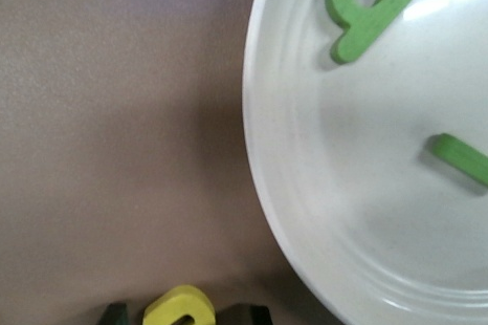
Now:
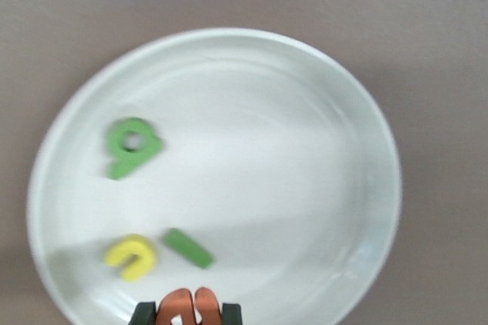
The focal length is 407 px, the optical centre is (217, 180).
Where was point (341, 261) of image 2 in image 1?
out of view
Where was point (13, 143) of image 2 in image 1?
[181, 44]
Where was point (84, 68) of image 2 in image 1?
out of view
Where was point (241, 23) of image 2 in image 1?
out of view
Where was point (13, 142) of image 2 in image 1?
[180, 42]
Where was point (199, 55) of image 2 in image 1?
out of view
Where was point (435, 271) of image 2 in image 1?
out of view
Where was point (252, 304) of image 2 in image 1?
out of view
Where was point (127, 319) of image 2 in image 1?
[392, 300]
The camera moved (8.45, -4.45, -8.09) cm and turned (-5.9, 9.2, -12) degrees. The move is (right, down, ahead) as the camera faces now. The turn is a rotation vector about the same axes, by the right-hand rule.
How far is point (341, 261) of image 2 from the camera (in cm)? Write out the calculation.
In image 1: out of view, so can't triangulate
Depth ≈ 25.0 cm
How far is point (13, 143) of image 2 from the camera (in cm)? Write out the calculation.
In image 1: (181, 44)
Lens distortion: small
Without the rotation = (181, 44) rotated by (5.9, -9.2, 12) degrees = (147, -20)
Shift in y = -20 - 143 = -163 px
Pixels from centre = -20 - 180 = -200 px
Depth = (focal length * move down - pixels from centre * move ahead) / shift = (407 * (-4.45) - (-200) * (-8.09)) / (-163) = (-1811.15 - 1618) / (-163) = -3429.15 / (-163) = 21.0 cm
